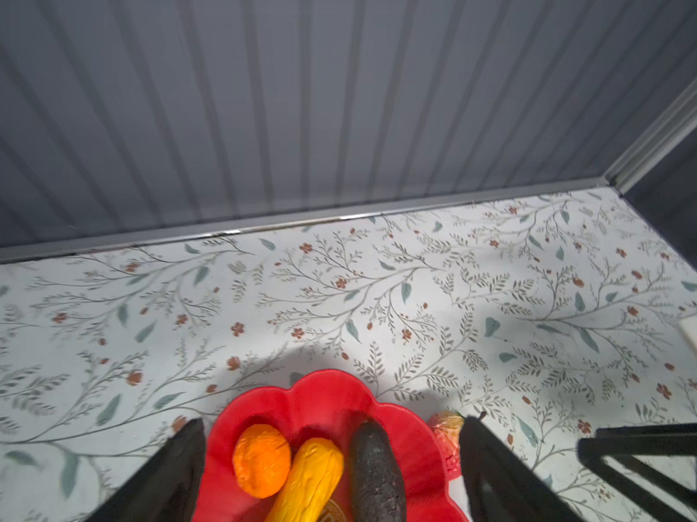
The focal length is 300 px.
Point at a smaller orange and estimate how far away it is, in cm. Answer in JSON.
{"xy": [261, 451], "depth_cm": 25.3}
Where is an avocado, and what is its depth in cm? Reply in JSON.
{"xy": [379, 501], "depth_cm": 24.6}
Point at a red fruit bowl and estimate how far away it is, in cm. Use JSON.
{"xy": [326, 405], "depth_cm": 30.1}
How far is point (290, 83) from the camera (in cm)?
34.9
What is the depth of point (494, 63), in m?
0.385
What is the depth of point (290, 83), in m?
0.349
